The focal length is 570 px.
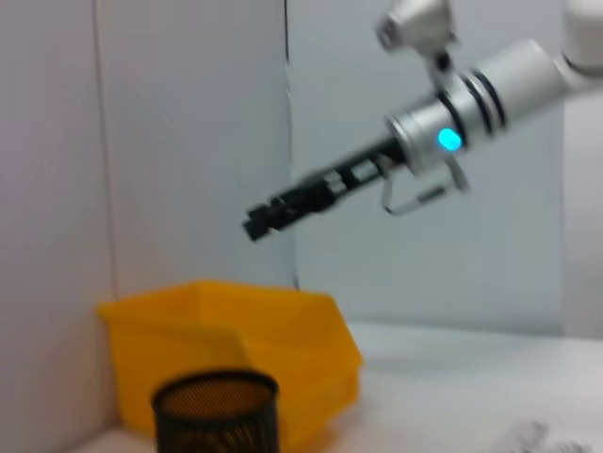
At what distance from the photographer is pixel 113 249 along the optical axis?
581 mm

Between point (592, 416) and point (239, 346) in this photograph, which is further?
point (592, 416)

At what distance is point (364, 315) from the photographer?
92.2 centimetres

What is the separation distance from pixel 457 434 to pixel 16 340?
0.395 m

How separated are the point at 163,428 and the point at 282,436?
12.3 centimetres

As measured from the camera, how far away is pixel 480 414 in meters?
0.568

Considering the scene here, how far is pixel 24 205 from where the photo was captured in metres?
0.490

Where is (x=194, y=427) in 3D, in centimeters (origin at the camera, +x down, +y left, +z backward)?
(11.7, 5.9, -33.9)

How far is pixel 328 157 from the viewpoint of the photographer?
91.0 centimetres

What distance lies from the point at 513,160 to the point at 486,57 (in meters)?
0.151

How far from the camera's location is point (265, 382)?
1.317 feet

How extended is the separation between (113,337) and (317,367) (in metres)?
0.200

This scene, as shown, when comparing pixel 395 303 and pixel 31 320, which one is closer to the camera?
pixel 31 320

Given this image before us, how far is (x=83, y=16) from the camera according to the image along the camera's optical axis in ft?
1.779

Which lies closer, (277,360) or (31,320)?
(31,320)

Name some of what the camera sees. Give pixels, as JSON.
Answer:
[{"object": "trash can", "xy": [236, 330]}]

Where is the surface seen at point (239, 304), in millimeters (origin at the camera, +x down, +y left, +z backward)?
(82, 60, -623)

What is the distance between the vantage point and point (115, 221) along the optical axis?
0.583m
